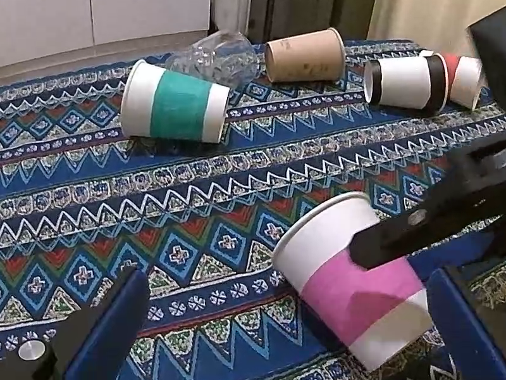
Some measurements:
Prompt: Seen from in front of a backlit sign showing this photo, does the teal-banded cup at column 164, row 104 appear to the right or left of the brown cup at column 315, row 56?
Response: left

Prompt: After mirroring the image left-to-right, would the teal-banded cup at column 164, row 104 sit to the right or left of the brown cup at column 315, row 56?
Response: right

